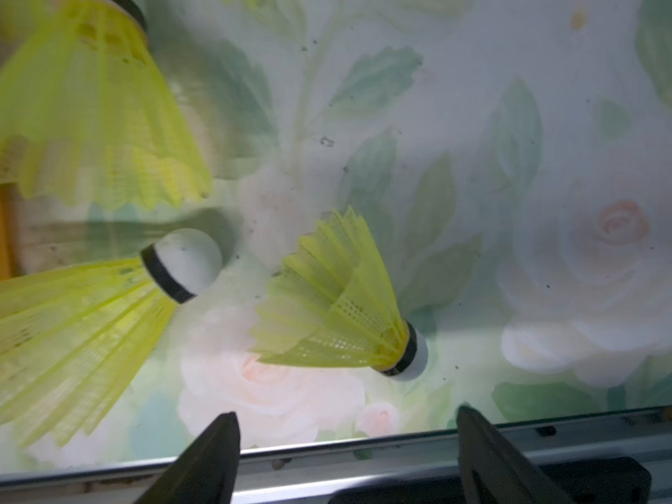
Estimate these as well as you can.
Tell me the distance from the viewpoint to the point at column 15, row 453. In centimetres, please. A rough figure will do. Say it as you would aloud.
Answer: fifteen centimetres
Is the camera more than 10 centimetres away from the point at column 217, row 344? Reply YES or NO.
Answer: YES
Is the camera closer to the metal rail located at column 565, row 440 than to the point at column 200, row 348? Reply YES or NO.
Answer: NO
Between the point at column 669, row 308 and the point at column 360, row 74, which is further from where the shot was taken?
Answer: the point at column 669, row 308
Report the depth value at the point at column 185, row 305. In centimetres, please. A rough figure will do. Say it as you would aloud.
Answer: fourteen centimetres
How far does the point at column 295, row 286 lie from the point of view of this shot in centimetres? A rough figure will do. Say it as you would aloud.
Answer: fourteen centimetres
